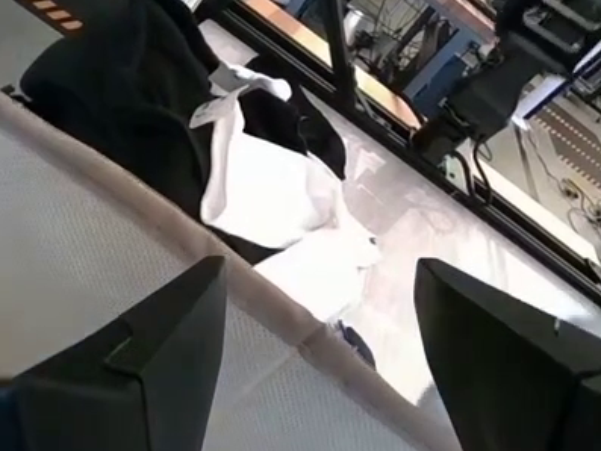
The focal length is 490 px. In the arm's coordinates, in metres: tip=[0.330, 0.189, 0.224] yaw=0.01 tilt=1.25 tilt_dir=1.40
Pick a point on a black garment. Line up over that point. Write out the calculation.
Black garment: pixel (115, 85)
Where the gripper would land: (250, 359)
Offset right in the picture ≈ -0.068 m
Offset up in the picture ≈ 0.214 m
Picture right, in the arm's axes = (cos(yaw), sin(yaw)) = (cos(0.01), sin(0.01)) = (1.000, 0.010)
Picture up, in the arm's axes = (-sin(yaw), cos(yaw)) = (-0.010, 1.000)
Move = offset right · picture right + offset up · picture up = -0.068 · (1.000, 0.010) + 0.214 · (-0.010, 1.000) = (-0.070, 0.213) m
Target = tip + move = (0.330, 0.189) + (-0.070, 0.213) = (0.260, 0.402) m
Distance to move = √((-0.070)² + 0.213²) = 0.224 m
Lined up to begin with (within 0.02 m)? 0.224 ≥ 0.02, so no
